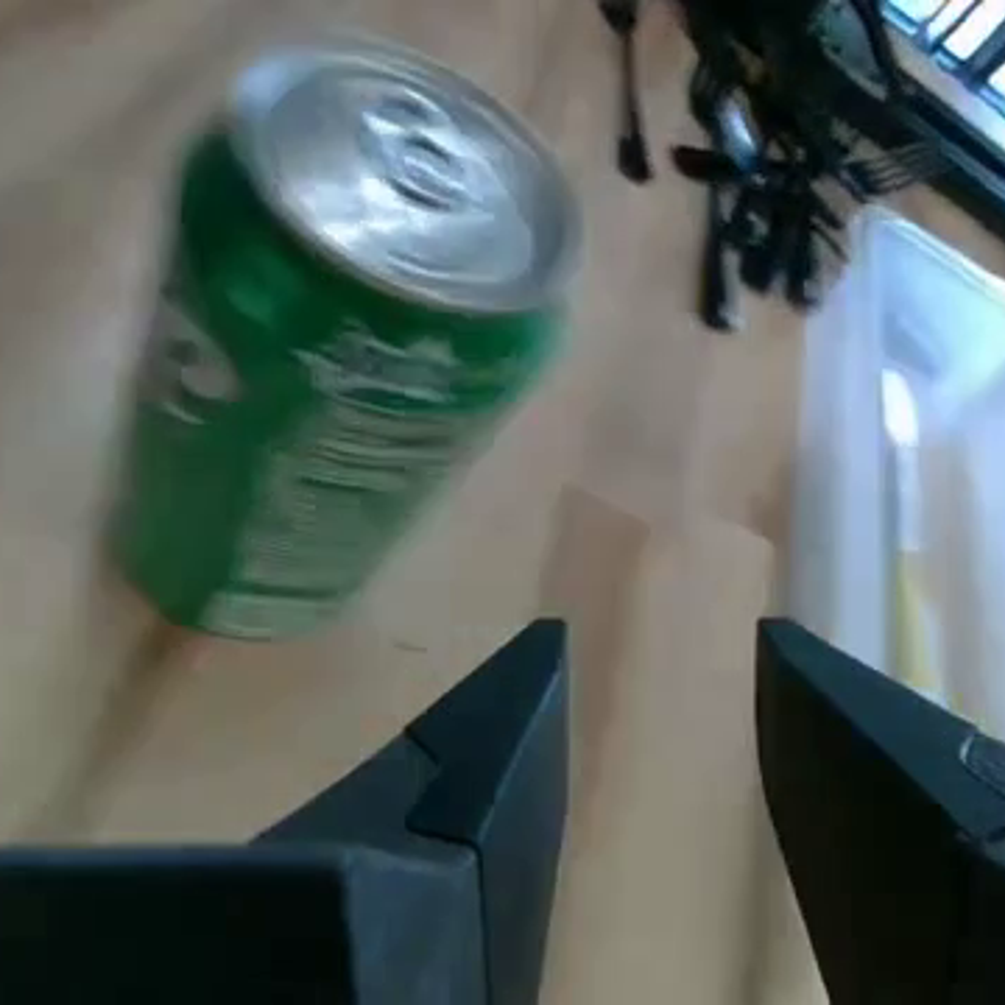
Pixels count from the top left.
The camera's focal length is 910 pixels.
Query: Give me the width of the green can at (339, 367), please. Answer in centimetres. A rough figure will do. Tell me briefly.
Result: The estimated width of the green can at (339, 367) is 6 centimetres.
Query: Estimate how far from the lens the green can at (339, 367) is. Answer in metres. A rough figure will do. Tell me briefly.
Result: The depth of the green can at (339, 367) is 0.13 metres.
